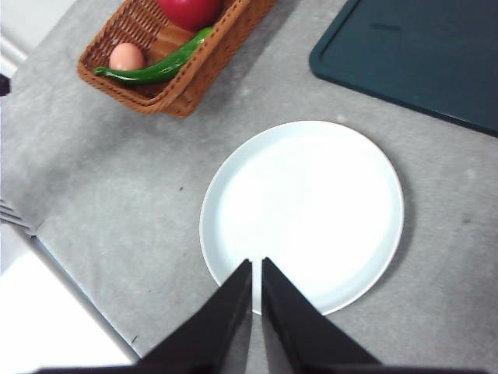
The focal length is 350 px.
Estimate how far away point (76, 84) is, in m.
0.556
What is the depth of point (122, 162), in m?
0.446
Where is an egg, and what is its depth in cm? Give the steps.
Pixel: (126, 56)
Opposite edges: (110, 56), (144, 56)
Apparent span = 144 − 110 = 34 px
Actual span ≈ 4.2 cm
Depth = focal length × actual span ÷ apparent span = 350 × 4.2 ÷ 34 = 43.2 cm
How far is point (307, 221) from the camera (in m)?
0.320
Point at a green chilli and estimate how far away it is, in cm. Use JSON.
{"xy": [159, 68], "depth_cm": 43.2}
